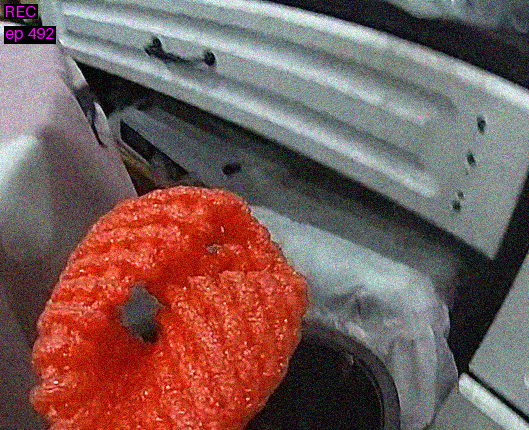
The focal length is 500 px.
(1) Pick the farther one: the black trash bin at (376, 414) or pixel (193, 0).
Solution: pixel (193, 0)
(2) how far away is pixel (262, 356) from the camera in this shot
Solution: about 4.7 inches
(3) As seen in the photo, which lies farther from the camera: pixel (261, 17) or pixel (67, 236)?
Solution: pixel (261, 17)
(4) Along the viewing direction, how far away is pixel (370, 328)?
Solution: about 19.8 inches
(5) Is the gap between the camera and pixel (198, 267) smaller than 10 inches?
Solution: yes
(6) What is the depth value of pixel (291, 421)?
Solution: about 16.7 inches
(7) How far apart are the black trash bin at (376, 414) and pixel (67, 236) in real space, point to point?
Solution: about 9.1 inches
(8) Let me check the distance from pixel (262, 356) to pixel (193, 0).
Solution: about 19.3 inches
